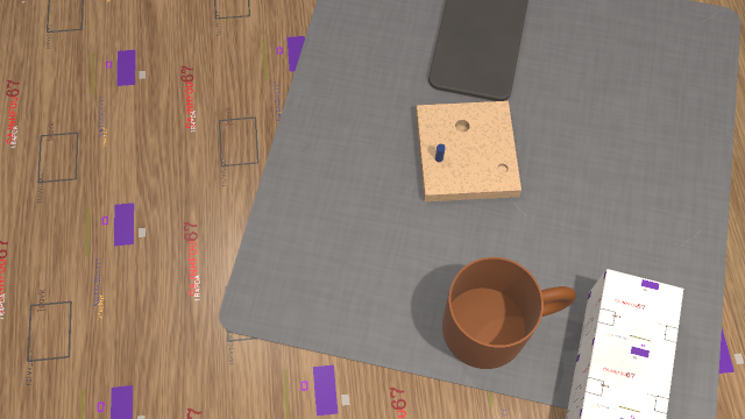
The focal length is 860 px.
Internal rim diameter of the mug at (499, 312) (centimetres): 6.7
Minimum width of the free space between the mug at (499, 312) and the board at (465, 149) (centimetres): 8.0
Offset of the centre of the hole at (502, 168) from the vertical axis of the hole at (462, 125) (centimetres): 5.3
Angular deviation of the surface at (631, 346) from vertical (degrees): 90
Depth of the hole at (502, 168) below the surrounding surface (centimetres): 0.4
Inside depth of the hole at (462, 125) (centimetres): 0.9
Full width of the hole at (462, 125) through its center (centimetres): 1.3
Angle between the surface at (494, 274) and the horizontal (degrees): 90
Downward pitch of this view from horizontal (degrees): 66
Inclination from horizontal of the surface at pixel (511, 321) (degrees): 0
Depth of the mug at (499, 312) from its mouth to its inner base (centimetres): 6.6
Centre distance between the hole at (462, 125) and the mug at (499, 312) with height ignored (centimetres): 18.0
